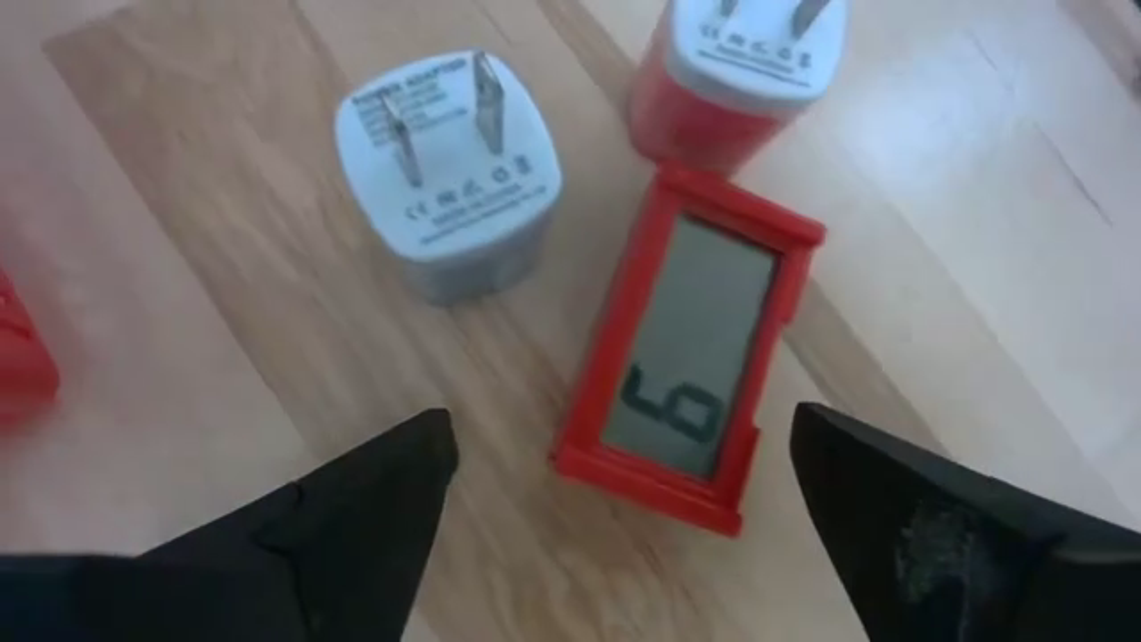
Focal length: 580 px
Question: I'm curious how wide the grey display is.
Answer: 21 millimetres

Question: how far the white adapter at pixel (450, 159) from the grey display at pixel (671, 407)
Answer: 57 millimetres

Question: Could you tell me how long the grey display is in the real world?
Answer: 45 millimetres

Question: Of the white adapter at pixel (450, 159) and the grey display, which is a longer way from the camera?
Answer: the grey display

